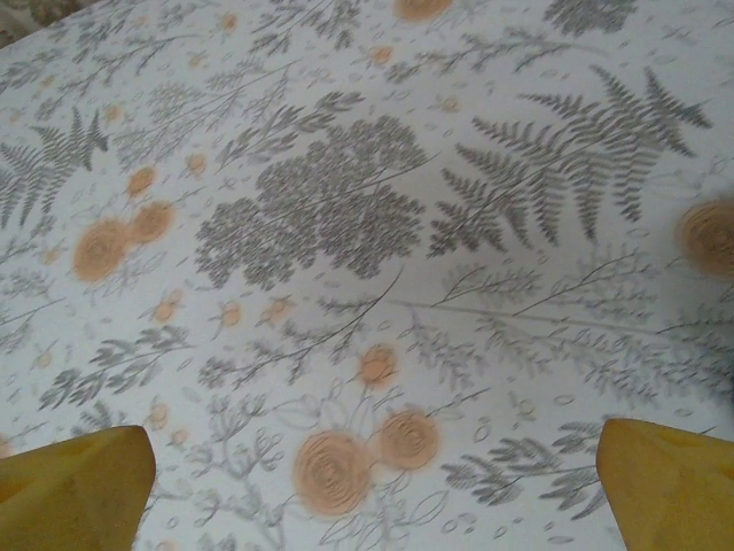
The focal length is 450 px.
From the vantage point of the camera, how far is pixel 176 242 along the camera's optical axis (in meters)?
0.291

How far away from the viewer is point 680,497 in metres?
0.071

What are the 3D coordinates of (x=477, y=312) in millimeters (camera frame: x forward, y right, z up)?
(225, 54, -19)

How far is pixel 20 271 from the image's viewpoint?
319mm

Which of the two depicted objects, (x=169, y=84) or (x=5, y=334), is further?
(x=169, y=84)

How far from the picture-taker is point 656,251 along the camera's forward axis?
213 mm

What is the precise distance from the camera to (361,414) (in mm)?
223

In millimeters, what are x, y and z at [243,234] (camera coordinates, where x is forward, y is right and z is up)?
(279, -79, 25)

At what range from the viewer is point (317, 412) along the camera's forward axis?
0.751 feet

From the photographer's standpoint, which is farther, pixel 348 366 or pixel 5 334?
pixel 5 334

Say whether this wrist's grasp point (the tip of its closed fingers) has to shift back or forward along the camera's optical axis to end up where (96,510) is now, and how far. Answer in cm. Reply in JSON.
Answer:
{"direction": "back", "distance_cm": 1.7}

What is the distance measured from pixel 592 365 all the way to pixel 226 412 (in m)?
0.186

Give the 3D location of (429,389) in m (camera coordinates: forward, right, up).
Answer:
(0.219, 0.029, -0.056)

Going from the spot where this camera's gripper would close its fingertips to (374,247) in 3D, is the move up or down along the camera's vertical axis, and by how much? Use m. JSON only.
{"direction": "up", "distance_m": 0.051}

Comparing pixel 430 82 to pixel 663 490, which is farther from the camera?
pixel 430 82

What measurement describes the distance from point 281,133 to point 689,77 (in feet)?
0.787

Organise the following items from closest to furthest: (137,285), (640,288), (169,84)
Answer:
(640,288), (137,285), (169,84)

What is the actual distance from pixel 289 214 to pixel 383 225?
0.200 ft

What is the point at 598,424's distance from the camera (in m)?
0.195

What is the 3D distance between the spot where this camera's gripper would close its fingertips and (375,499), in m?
0.134

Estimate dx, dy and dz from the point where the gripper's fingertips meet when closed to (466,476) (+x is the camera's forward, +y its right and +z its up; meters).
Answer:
(0.108, 0.042, -0.056)

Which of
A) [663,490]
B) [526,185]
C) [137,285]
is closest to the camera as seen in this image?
[663,490]

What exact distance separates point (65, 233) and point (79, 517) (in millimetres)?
310

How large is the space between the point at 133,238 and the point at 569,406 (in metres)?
0.283

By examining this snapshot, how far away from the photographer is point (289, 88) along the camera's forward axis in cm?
31.1

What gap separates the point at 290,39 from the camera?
1.078ft

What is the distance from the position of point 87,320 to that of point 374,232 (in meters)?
0.196
